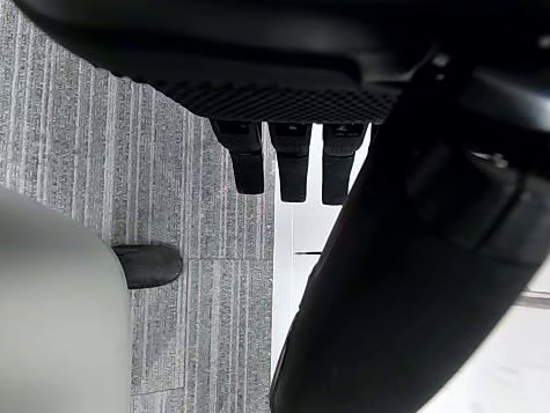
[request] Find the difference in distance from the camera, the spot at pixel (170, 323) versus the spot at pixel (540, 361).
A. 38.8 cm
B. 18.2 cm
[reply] A. 38.8 cm
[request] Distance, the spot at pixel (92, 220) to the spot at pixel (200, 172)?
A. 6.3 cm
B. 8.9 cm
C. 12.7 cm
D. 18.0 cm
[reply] D. 18.0 cm
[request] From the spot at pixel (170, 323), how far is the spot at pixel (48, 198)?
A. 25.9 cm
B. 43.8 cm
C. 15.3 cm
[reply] A. 25.9 cm
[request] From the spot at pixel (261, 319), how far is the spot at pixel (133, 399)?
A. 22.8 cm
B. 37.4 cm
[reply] A. 22.8 cm
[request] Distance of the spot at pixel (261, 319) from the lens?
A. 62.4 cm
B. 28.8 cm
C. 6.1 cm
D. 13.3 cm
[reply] A. 62.4 cm
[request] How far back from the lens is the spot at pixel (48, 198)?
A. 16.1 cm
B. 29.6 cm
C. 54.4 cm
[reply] C. 54.4 cm
